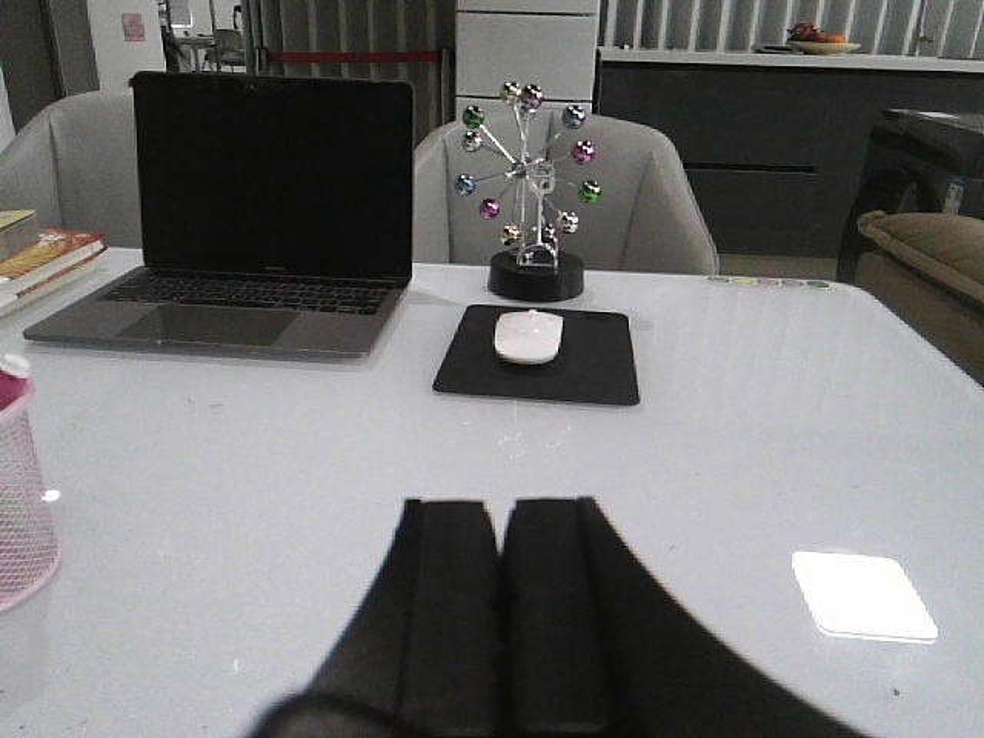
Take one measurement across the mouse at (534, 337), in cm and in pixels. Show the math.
Real span ≈ 5.6 cm
Edge pixels: (496, 333), (560, 340)
Span in pixels = √((560 - 496)² + (340 - 333)²) = 64 px
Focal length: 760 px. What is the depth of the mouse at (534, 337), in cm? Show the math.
Distance from the camera = focal length · real span / span in pixels = 760 · 5.6 / 64 = 66.5 cm
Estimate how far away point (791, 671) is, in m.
0.350
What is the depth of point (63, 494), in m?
0.465
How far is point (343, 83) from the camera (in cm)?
79.9
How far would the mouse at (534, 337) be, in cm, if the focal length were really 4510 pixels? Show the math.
Distance from the camera = focal length · real span / span in pixels = 4510 · 5.6 / 64 = 394.6 cm
